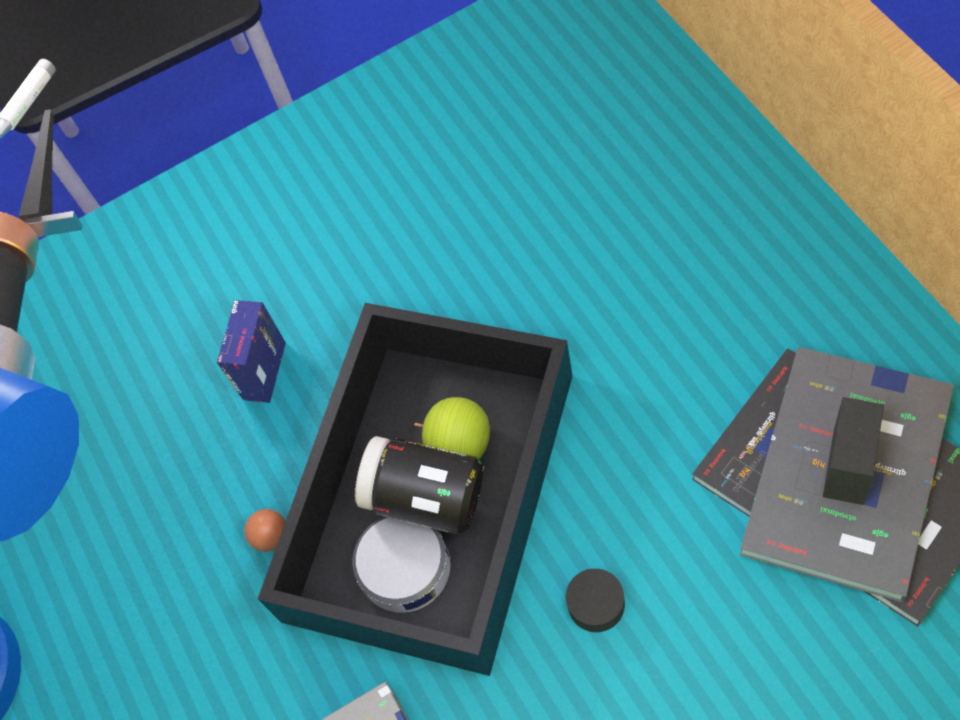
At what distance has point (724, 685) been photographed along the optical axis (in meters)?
1.081

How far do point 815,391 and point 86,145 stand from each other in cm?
180.8

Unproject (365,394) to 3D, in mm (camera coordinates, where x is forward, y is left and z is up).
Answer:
(1234, 111, -34)

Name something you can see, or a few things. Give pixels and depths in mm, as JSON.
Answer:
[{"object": "box", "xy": [251, 351], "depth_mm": 1204}, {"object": "book", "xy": [800, 465], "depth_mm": 1127}]

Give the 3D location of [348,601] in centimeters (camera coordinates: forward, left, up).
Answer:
(115.7, 12.0, -22.0)

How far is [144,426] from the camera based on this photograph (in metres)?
1.273

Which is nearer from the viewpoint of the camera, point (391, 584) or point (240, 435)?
point (391, 584)

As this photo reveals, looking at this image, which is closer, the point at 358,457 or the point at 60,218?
the point at 60,218

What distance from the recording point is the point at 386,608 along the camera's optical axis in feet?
3.730

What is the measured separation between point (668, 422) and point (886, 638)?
0.272m

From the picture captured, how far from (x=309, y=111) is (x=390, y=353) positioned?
333 millimetres

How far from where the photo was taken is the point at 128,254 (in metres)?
1.373

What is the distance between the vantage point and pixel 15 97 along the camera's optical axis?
1.033 meters

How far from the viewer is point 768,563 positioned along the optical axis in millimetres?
1124

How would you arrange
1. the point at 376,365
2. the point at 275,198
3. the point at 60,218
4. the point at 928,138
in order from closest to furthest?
the point at 60,218 < the point at 928,138 < the point at 376,365 < the point at 275,198

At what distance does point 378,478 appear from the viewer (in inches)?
43.46

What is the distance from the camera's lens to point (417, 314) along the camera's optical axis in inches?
47.33

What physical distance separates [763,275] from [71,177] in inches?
50.82
